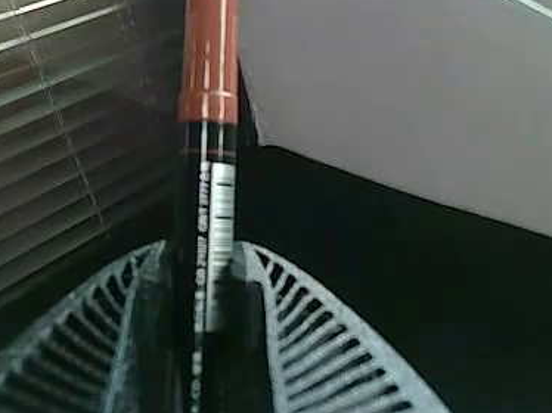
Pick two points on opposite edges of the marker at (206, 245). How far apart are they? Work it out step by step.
True size ≈ 1.1 cm
Edge pixels: (174, 244), (232, 246)
Apparent size = √((232 - 174)² + (246 - 244)²) = 58 px
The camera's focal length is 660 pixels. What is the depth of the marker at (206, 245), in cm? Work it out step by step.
Distance = focal length · true size / apparent size = 660 · 1.1 / 58 = 12.5 cm
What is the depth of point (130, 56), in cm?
63.2
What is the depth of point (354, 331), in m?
0.104
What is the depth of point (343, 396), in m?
0.090
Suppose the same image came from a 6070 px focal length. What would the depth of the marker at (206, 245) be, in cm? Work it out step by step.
Distance = focal length · true size / apparent size = 6070 · 1.1 / 58 = 115.1 cm
